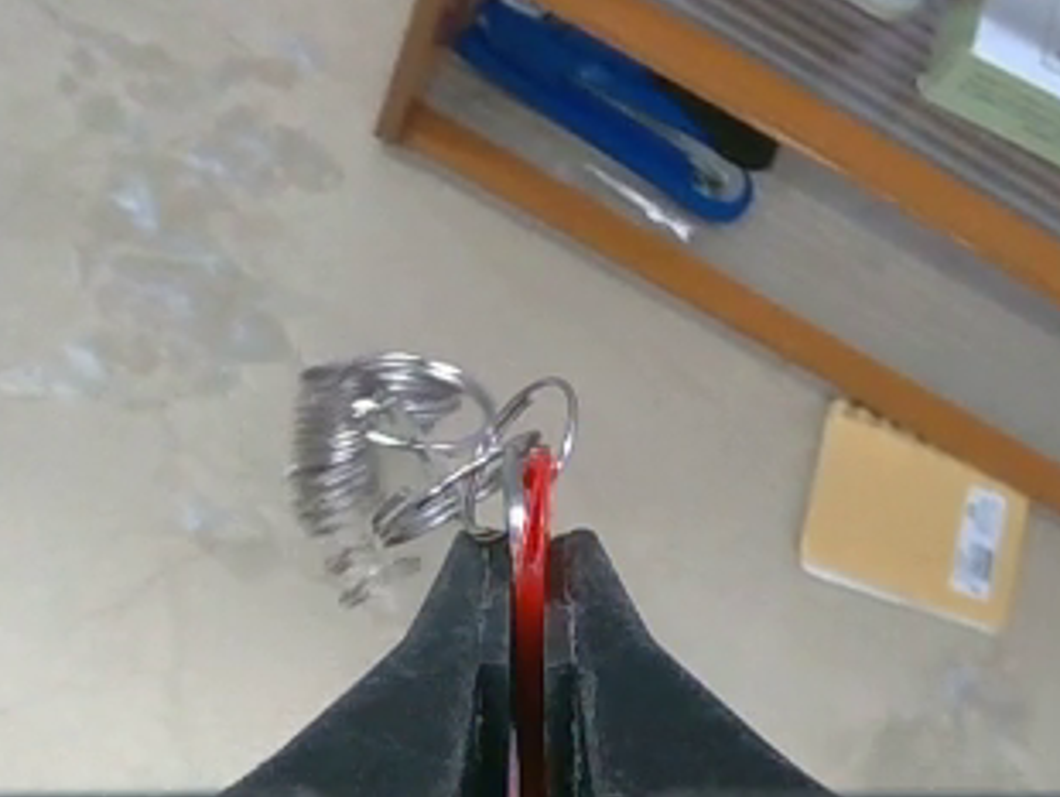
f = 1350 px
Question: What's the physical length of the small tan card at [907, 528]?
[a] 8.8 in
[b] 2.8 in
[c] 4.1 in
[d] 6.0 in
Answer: [c] 4.1 in

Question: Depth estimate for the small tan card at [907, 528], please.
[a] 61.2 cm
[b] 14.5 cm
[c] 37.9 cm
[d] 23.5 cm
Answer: [a] 61.2 cm

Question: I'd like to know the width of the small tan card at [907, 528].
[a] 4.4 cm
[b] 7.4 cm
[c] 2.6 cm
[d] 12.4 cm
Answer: [b] 7.4 cm

